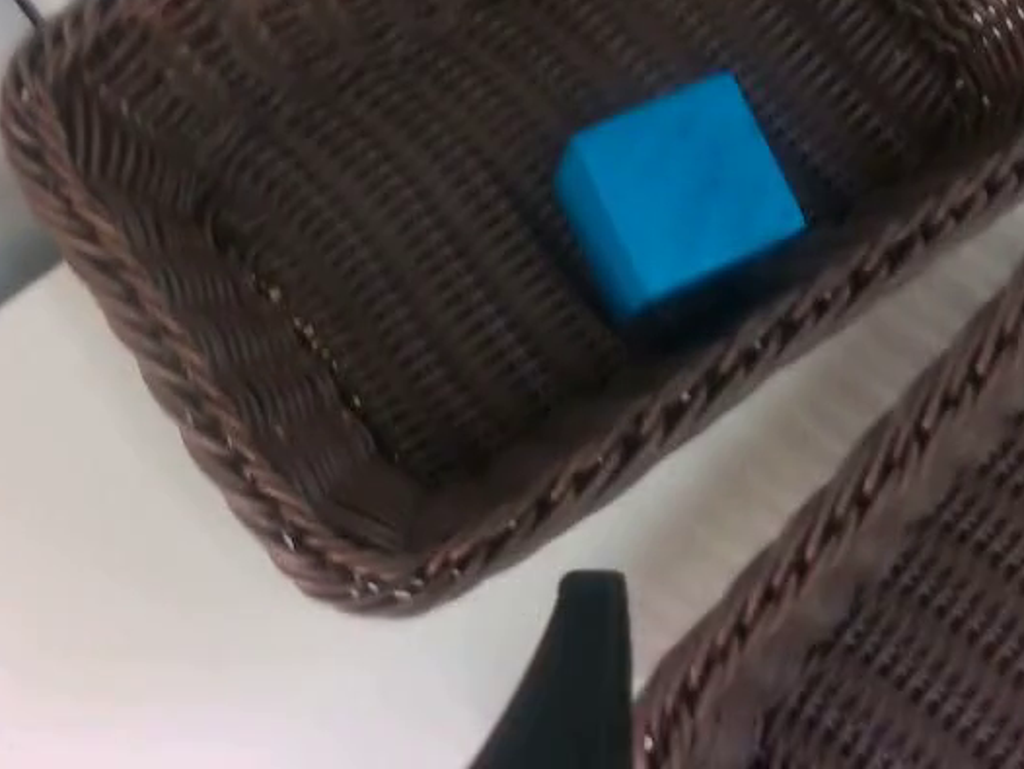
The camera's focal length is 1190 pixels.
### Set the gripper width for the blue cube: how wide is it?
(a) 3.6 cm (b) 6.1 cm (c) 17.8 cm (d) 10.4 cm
(b) 6.1 cm

